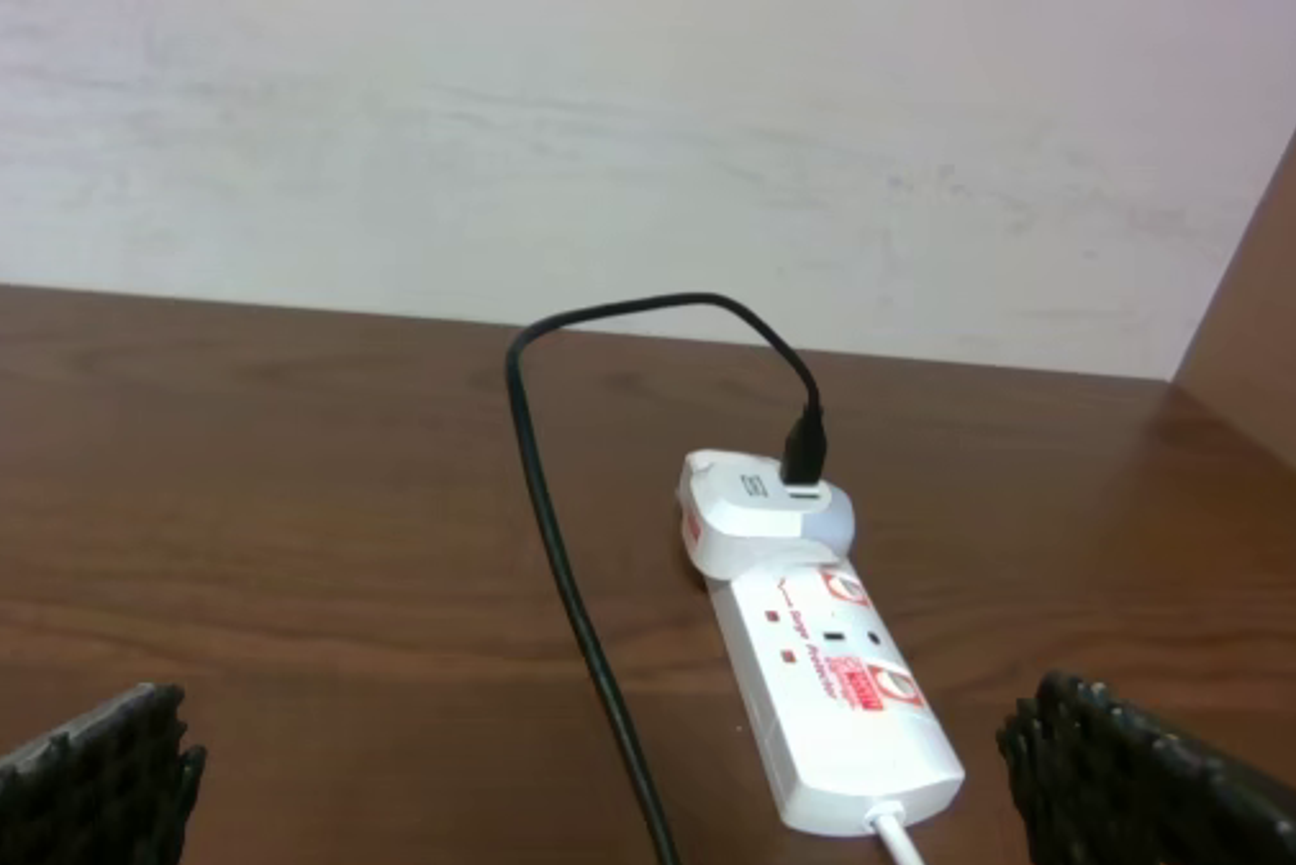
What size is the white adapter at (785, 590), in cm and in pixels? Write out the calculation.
Real size: about 15.8 cm
Edges: (727, 453), (886, 826)
Size in pixels = sqrt((886 - 727)^2 + (826 - 453)^2) = 405 px
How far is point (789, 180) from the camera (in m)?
0.580
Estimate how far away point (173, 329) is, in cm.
54.9
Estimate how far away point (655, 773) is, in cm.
28.9
